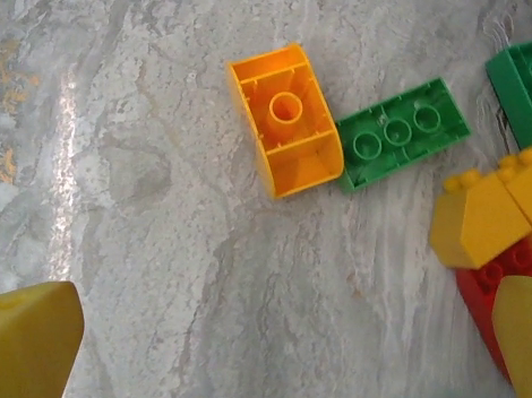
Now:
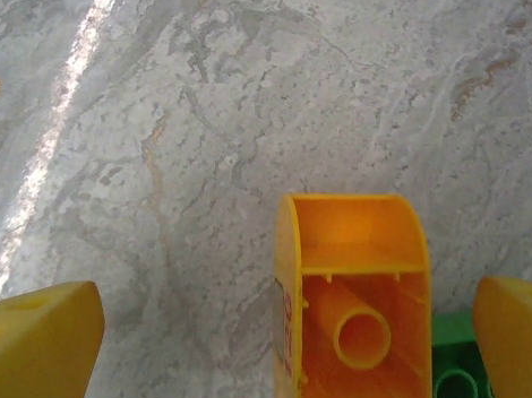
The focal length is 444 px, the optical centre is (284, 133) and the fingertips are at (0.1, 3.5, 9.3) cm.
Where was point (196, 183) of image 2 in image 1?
[176, 94]
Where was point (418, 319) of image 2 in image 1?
[312, 88]
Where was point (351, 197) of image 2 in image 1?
[262, 54]
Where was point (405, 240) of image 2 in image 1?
[296, 59]
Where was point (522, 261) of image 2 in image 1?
[396, 76]
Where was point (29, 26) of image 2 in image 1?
[44, 39]
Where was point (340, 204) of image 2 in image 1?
[258, 62]
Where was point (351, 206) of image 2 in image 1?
[265, 59]
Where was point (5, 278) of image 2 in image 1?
[80, 185]
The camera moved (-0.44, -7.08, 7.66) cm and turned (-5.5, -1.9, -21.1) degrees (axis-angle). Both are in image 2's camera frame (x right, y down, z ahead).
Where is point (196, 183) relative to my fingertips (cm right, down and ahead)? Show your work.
Match in image 1: (176, 94)
Lens distortion: small
With the camera's turn undone = (176, 94) rotated by (5.5, 1.9, 21.1) degrees = (219, 18)
Disparity in y = 18 − 183 = -165 px
Pixels from centre = 18 − 133 = -115 px
Depth = (focal length × move down − pixels from centre × move ahead) / disparity = (444 × (-7.08) − (-115) × 7.66) / (-165) = (-3143.52 − (-880.9)) / (-165) = -2262.62 / (-165) = 13.7 cm
Right of the camera = (x − centre x) × depth / focal length = (196 − 284) × 13.7 / 444 = -2.7 cm
Down from the camera = (y − centre y) × depth / focal length = (183 − 133) × 13.7 / 444 = 1.5 cm
From the fingertips = (right, down, depth) − fingertips = (-2.7, 1.5, 13.7) − (0.1, 3.5, 9.3) = (-2.8, -2.0, 4.4) cm
Between the fingers? no
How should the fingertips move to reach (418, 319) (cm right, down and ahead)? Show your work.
Match in image 1: (312, 88)
Lens distortion: small
With the camera's turn undone = (312, 88) rotated by (5.5, 1.9, 21.1) degrees = (349, 61)
Disparity in y = 61 − 319 = -258 px
Pixels from centre = 61 − 133 = -72 px
Depth = (focal length × move down − pixels from centre × move ahead) / disparity = (444 × (-7.08) − (-72) × 7.66) / (-258) = (-3143.52 − (-551.52)) / (-258) = -2592 / (-258) = 10.0 cm
Right of the camera = (x − centre x) × depth / focal length = (418 − 284) × 10.0 / 444 = 3.0 cm
Down from the camera = (y − centre y) × depth / focal length = (319 − 133) × 10.0 / 444 = 4.2 cm
From the fingertips = (right, down, depth) − fingertips = (3.0, 4.2, 10.0) − (0.1, 3.5, 9.3) = (2.9, 0.7, 0.7) cm
Between the fingers? maybe
